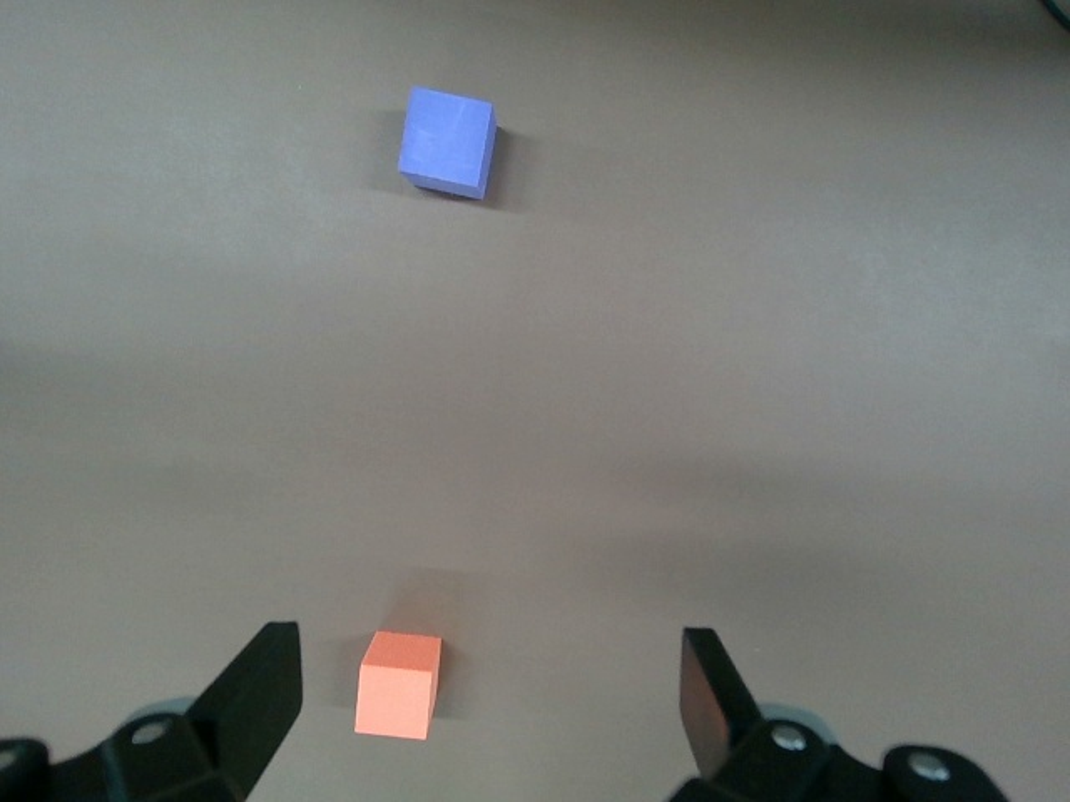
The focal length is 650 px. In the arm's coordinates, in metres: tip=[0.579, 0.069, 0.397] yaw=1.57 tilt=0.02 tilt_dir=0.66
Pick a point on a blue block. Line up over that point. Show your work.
Blue block: pixel (447, 142)
Where the gripper would land: (516, 412)
Error right in the picture ≈ -0.046 m
Error up in the picture ≈ 0.207 m
Picture right, in the arm's axes = (cos(yaw), sin(yaw)) = (cos(1.57), sin(1.57)) = (0.001, 1.000)
Picture up, in the arm's axes = (-sin(yaw), cos(yaw)) = (-1.000, 0.001)
Move = error right · picture right + error up · picture up = -0.046 · (0.001, 1.000) + 0.207 · (-1.000, 0.001) = (-0.207, -0.046) m
New position = tip + move = (0.579, 0.069) + (-0.207, -0.046) = (0.372, 0.023) m
Length of the move = √((-0.207)² + (-0.046)²) = 0.212 m
Already lined up (within 0.02 m)? 0.212 ≥ 0.02, so no
